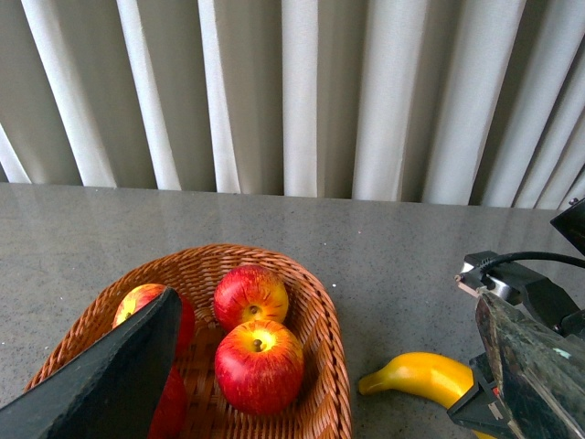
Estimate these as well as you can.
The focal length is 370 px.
Left or right: which way does the apple at pixel (x=259, y=357) travel to reach the table banana at pixel (x=433, y=377) in this shot? right
Given a maximum jaw aperture of 0.2 metres, is the apple at pixel (x=259, y=357) too wide to be grasped between the jaws? True or false? False
